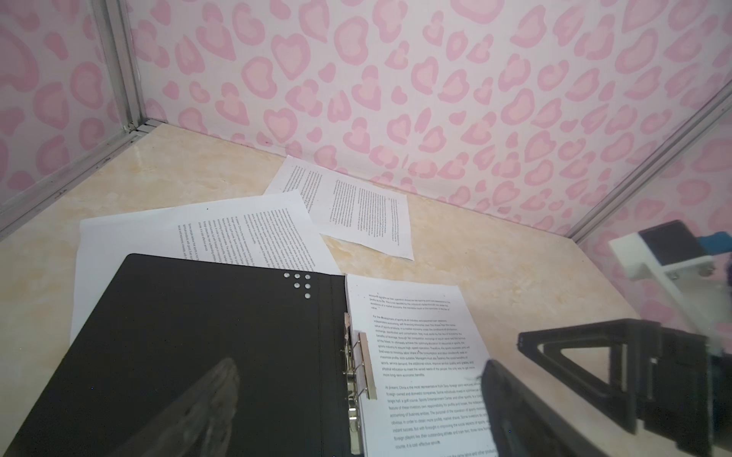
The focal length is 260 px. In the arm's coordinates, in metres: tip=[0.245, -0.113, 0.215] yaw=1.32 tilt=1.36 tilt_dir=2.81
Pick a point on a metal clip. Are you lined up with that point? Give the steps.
Metal clip: at (366, 356)
Where the gripper would land if lowered straight down: below the image
Error right in the image ≈ 0.076 m
Error up in the image ≈ 0.099 m
Image right, in the arm's axes = (cos(yaw), sin(yaw)) = (cos(1.32), sin(1.32)) = (0.248, 0.969)
Image up, in the arm's axes = (-sin(yaw), cos(yaw)) = (-0.969, 0.248)
Move = error right × image right + error up × image up = 0.076 × (0.248, 0.969) + 0.099 × (-0.969, 0.248) = (-0.077, 0.098) m
Goal = tip + move = (0.245, -0.113) + (-0.077, 0.098) = (0.168, -0.015) m
Length of the move = √((-0.077)² + 0.098²) = 0.125 m
Lined up (within 0.02 m)? 0.125 ≥ 0.02, so no
